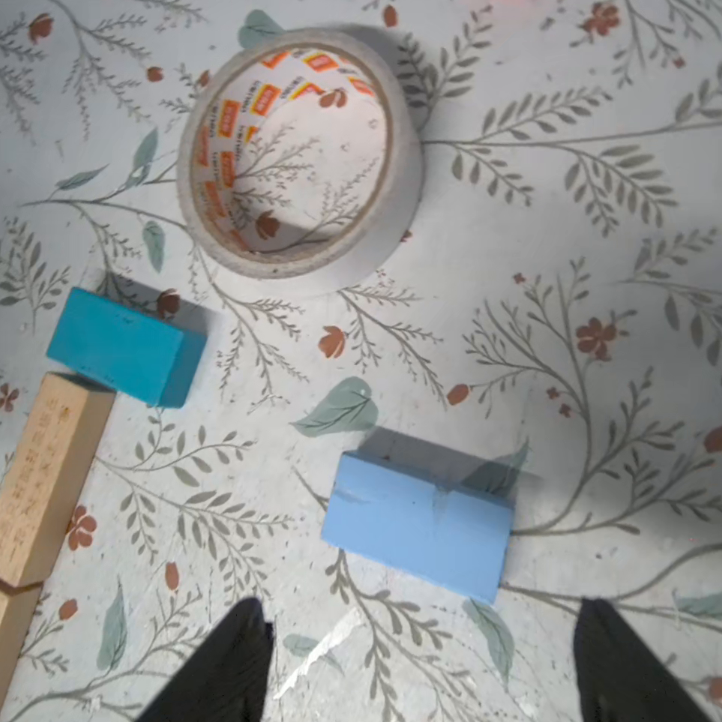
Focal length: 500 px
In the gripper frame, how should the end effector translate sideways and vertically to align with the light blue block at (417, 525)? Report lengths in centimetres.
left 0.4 centimetres, down 3.6 centimetres
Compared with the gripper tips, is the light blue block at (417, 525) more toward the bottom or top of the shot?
top
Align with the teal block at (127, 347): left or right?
left
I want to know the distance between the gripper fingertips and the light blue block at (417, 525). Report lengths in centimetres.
6.9 centimetres
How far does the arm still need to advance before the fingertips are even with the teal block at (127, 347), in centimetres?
11.5 centimetres
